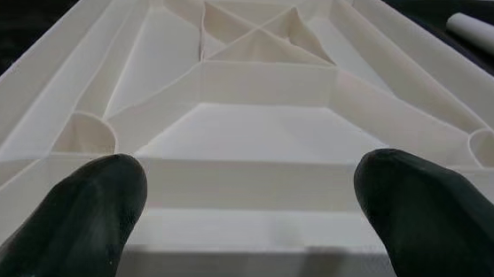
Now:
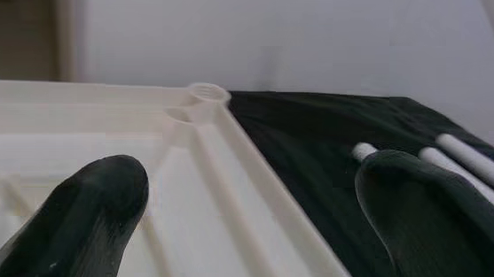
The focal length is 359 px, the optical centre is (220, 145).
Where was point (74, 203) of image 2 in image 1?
on the gripper
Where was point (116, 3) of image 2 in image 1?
out of view
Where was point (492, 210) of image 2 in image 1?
on the gripper
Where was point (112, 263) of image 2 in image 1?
on the gripper
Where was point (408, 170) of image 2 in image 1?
on the gripper
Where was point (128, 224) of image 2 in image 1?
on the gripper
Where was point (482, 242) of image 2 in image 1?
on the gripper
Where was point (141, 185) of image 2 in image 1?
on the gripper
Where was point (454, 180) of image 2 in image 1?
on the gripper
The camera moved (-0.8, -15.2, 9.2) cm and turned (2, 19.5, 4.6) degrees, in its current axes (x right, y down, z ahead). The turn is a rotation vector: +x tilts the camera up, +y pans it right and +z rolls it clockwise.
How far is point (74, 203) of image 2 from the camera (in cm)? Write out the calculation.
In image 1: it moves with the camera, so can't triangulate
Depth ~ 6.8 cm
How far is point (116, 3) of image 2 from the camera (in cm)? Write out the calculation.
In image 1: out of view, so can't triangulate
Depth ~ 41.1 cm
